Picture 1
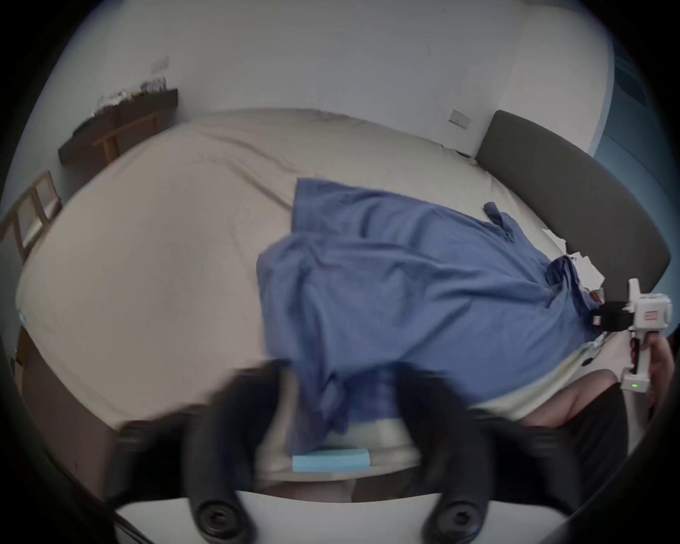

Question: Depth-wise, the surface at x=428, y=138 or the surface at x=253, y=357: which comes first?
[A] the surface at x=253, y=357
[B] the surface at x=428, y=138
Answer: A

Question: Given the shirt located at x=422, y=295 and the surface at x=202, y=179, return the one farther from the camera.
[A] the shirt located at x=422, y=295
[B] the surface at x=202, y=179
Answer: B

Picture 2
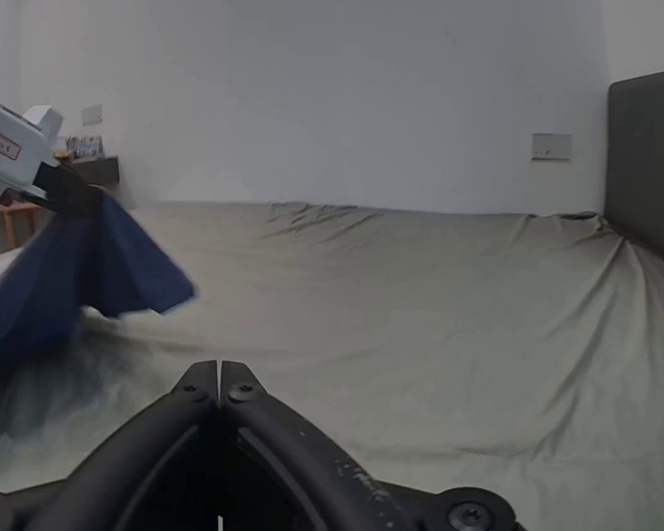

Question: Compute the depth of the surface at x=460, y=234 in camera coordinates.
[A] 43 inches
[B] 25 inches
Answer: A

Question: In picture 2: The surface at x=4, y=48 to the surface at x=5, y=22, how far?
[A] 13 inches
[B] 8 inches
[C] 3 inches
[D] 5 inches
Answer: B

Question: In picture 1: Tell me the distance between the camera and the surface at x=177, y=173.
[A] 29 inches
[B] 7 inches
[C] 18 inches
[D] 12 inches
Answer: D

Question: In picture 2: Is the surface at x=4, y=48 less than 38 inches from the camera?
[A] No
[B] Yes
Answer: A

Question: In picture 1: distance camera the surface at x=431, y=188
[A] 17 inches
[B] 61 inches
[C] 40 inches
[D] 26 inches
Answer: A

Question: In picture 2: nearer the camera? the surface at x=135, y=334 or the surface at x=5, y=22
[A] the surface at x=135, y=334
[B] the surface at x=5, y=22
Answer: A

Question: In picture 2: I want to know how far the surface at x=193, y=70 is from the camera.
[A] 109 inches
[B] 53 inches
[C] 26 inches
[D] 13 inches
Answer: B

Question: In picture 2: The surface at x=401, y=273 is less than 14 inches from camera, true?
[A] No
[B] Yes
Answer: A

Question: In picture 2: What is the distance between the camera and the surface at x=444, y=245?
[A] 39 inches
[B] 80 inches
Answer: A

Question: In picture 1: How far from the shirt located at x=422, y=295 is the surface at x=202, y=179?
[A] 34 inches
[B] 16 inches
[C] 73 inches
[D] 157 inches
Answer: B

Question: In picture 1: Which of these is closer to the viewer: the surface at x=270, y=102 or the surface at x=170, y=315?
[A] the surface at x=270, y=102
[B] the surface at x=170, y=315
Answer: B

